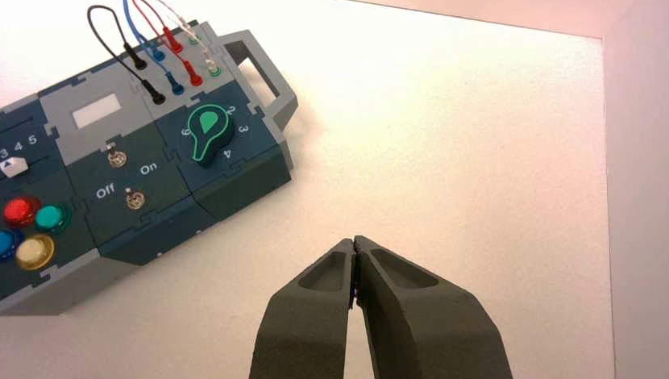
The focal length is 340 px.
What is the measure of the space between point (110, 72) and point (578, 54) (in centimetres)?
63.5

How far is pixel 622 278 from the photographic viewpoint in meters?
0.38

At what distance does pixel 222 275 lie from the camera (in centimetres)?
39.7

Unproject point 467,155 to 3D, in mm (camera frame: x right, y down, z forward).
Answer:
(174, -45, 447)

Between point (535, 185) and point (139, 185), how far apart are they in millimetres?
460

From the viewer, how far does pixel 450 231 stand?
41.2cm

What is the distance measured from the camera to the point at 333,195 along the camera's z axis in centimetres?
42.9

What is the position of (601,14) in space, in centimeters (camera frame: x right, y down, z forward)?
(37.8, -24.8, 48.0)

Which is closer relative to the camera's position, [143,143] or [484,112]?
[143,143]

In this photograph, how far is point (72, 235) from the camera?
32.8 cm

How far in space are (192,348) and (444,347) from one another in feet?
1.23

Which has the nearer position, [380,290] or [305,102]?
[380,290]

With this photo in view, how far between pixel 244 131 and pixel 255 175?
0.05 m

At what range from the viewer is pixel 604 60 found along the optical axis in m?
0.49

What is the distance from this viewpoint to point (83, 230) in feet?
1.08

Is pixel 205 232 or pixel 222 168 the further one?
pixel 205 232

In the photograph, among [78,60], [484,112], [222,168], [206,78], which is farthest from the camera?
[78,60]

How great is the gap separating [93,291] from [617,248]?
0.59 meters

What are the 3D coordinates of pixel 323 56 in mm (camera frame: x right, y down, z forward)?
(-16, -196, 505)

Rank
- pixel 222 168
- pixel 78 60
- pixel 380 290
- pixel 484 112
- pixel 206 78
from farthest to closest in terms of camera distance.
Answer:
1. pixel 78 60
2. pixel 484 112
3. pixel 206 78
4. pixel 222 168
5. pixel 380 290

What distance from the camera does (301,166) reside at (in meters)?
0.44

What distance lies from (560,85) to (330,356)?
1.825ft

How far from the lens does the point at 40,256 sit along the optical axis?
31.5 centimetres
